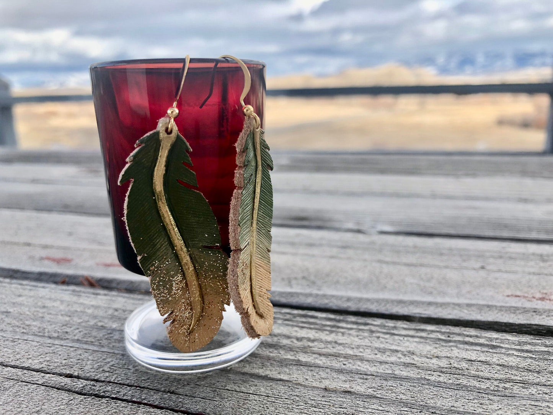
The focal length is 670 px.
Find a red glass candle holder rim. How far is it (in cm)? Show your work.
Location: (173, 62)
Edge pixels: (90, 66), (263, 62)
Size in the image = √((263 - 90)² + (66 - 62)²) = 173 px
Physical size ≈ 5.2 cm
Depth = focal length · physical size / size in the image = 670 · 5.2 / 173 = 20.1 cm
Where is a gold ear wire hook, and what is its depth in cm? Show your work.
Location: (173, 108)
Edge pixels: (168, 132), (189, 54)
Size in the image = √((189 - 168)² + (132 - 54)²) = 81 px
Physical size ≈ 2.4 cm
Depth = focal length · physical size / size in the image = 670 · 2.4 / 81 = 19.9 cm
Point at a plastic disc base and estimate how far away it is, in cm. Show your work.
Location: (175, 360)
Edge pixels: (125, 339), (258, 345)
Size in the image = √((258 - 125)² + (345 - 339)²) = 133 px
Physical size ≈ 4.4 cm
Depth = focal length · physical size / size in the image = 670 · 4.4 / 133 = 22.2 cm
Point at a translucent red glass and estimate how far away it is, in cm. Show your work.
Location: (199, 126)
Edge pixels: (111, 218), (224, 60)
Size in the image = √((224 - 111)² + (218 - 60)²) = 194 px
Physical size ≈ 6.1 cm
Depth = focal length · physical size / size in the image = 670 · 6.1 / 194 = 21.1 cm
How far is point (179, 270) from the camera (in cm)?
20.5
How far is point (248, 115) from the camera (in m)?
0.207
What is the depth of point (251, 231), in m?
0.207
